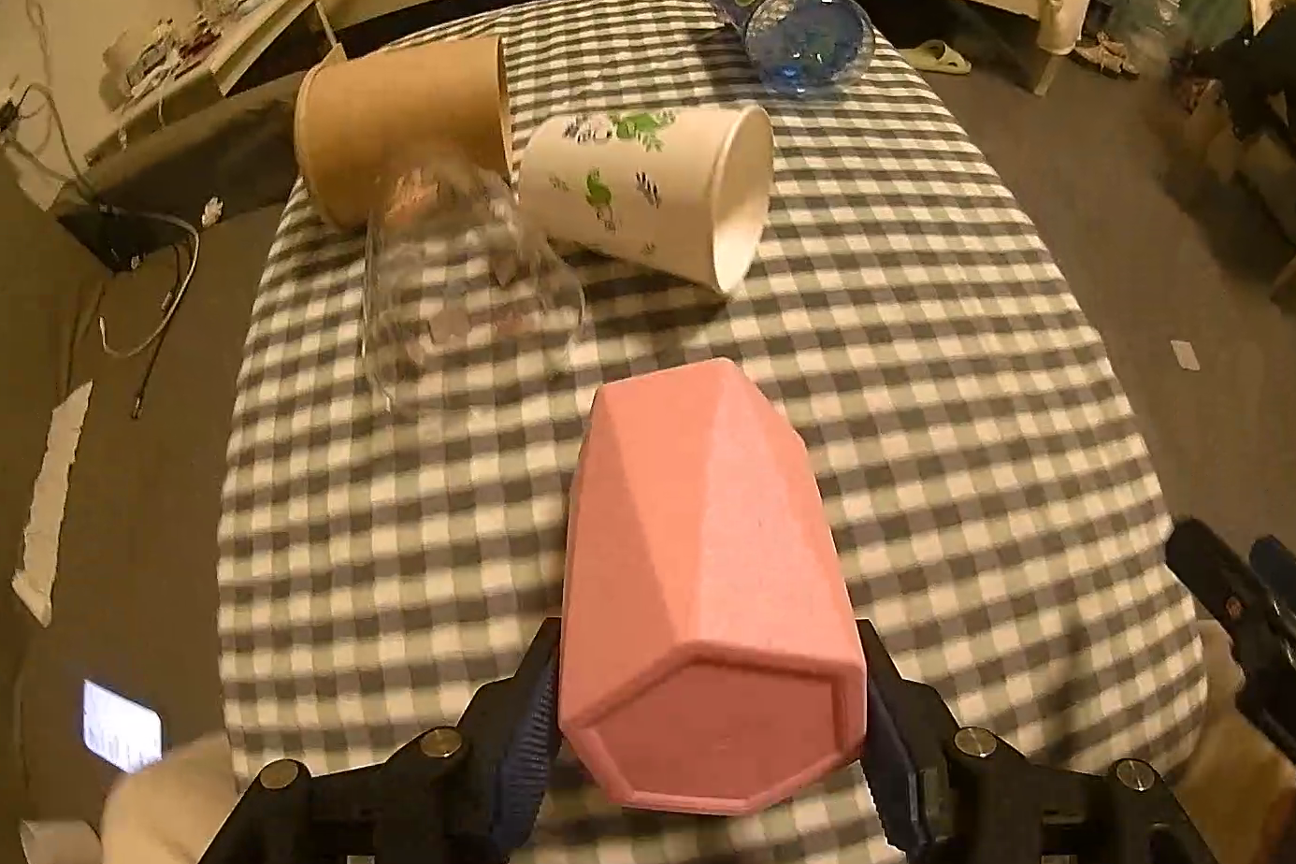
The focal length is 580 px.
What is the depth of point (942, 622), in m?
0.174
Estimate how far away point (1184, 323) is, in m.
0.883
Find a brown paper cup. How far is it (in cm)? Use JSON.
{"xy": [400, 127], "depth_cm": 17.0}
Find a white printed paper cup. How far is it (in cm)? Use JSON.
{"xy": [653, 193], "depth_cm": 16.5}
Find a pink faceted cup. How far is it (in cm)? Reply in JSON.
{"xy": [704, 585], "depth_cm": 8.9}
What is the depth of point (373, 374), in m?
0.196
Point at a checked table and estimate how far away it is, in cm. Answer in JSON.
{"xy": [961, 370], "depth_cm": 20.7}
